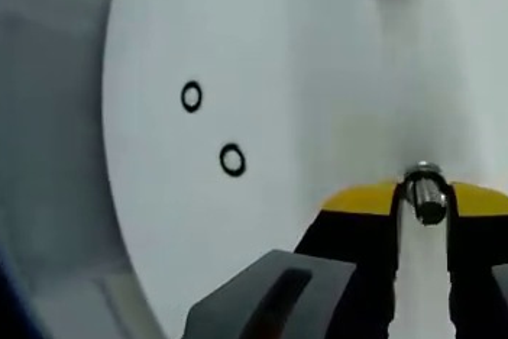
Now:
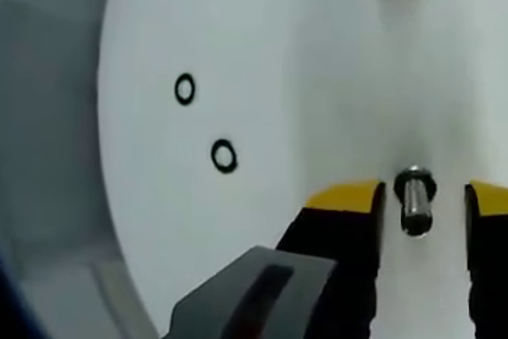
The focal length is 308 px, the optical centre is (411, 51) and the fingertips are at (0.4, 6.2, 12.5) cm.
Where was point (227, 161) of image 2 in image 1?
[236, 165]
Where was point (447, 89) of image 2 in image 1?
[446, 90]
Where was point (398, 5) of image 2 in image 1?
[396, 7]
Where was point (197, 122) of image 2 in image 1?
[204, 128]
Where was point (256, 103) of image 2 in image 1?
[263, 107]
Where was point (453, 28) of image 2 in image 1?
[449, 27]
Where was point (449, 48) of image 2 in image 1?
[446, 47]
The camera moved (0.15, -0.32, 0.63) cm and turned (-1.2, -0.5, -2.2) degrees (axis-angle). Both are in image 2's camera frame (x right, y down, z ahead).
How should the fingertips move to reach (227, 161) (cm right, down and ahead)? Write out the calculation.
Same point in image 1: (236, 165)
Lens distortion: too large to triangulate
Depth ~ 13.8 cm
Right of the camera ~ -10.0 cm
Down from the camera ~ 5.9 cm
From the fingertips = (right, down, depth) - fingertips = (-10.0, 5.9, 13.8) - (0.4, 6.2, 12.5) = (-10.4, -0.3, 1.3) cm
If I closed now, would that point be between the fingertips? no
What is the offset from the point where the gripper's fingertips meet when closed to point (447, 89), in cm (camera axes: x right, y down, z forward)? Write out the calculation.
Same point in image 1: (446, 90)
Lens distortion: small
Without the rotation = (446, 90) rotated by (1.2, 0.5, 2.2) degrees = (447, 85)
Disparity in y = 85 - 89 = -4 px, too small to triangulate
Depth ~ 14.8 cm
Right of the camera = (x - centre x) * depth / focal length = (447 - 411) * 14.8 / 308 = 1.7 cm
Down from the camera = (y - centre y) * depth / focal length = (89 - 51) * 14.8 / 308 = 1.8 cm
From the fingertips = (right, down, depth) - fingertips = (1.7, 1.8, 14.8) - (0.4, 6.2, 12.5) = (1.3, -4.4, 2.3) cm
If I closed now, would that point be between the fingertips? no
